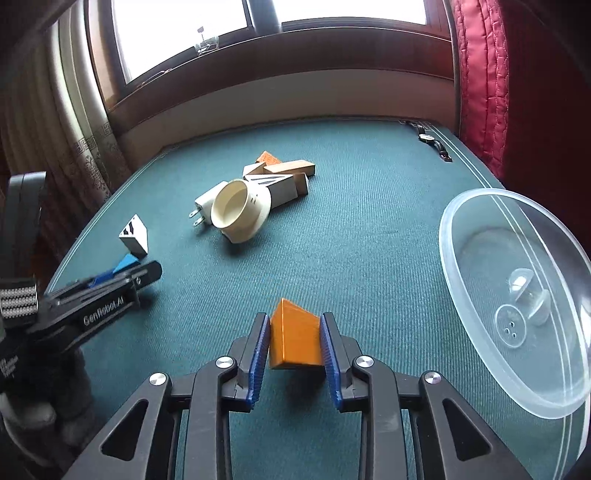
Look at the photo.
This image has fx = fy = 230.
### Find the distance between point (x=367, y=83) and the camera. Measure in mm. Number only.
367

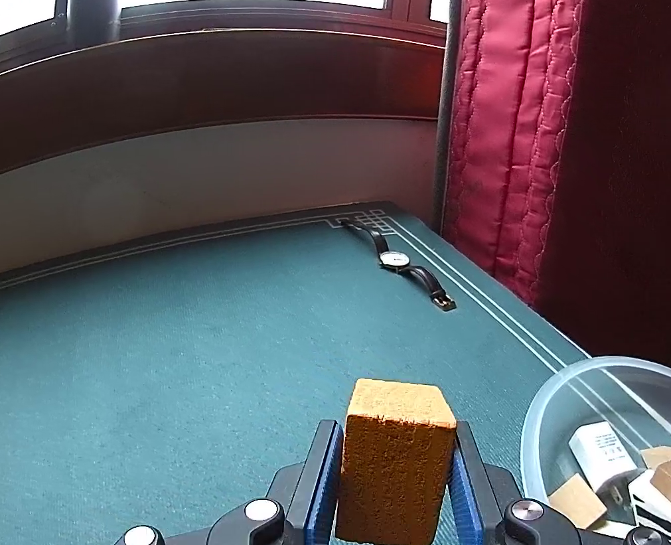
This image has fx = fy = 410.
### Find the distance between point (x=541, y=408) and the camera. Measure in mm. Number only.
209

